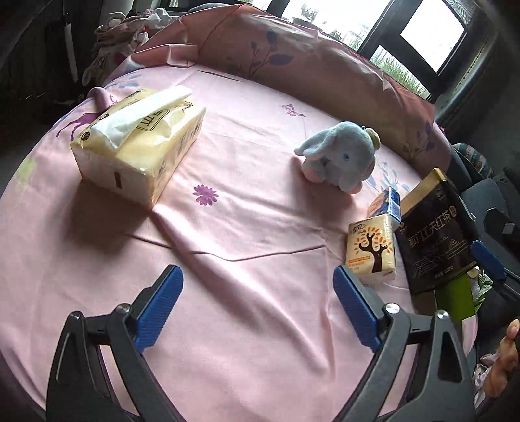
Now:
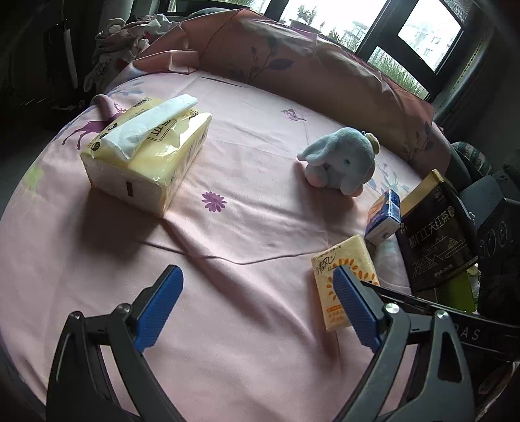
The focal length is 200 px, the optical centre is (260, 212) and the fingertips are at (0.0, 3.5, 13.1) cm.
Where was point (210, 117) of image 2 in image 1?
[205, 109]
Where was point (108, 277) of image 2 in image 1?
[94, 271]
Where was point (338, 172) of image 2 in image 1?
[337, 167]
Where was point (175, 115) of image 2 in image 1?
[167, 105]
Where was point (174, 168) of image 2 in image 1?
[162, 158]
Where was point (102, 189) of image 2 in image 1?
[91, 181]
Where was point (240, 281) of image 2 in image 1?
[229, 279]
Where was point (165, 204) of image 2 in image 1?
[154, 196]
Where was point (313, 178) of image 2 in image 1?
[311, 173]
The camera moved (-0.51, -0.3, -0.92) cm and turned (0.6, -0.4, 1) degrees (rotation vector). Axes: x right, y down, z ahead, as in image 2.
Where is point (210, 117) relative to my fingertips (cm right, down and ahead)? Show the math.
Same point in image 1: (205, 109)
Lens distortion: too large to triangulate
Estimated depth ~ 20.4 cm
Right of the camera ~ -5.7 cm
Down from the camera ~ -10.9 cm
Offset = (right, down, depth) - fingertips = (-5.7, -10.9, 20.4) - (0.0, 3.5, 13.1) = (-5.7, -14.4, 7.3) cm
Between the fingers? no
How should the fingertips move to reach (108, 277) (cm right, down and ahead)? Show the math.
Same point in image 1: (94, 271)
Lens distortion: too large to triangulate
Estimated depth ~ 11.7 cm
Right of the camera ~ -12.0 cm
Down from the camera ~ 5.1 cm
Offset = (right, down, depth) - fingertips = (-12.0, 5.1, 11.7) - (0.0, 3.5, 13.1) = (-12.0, 1.6, -1.4) cm
Between the fingers? no
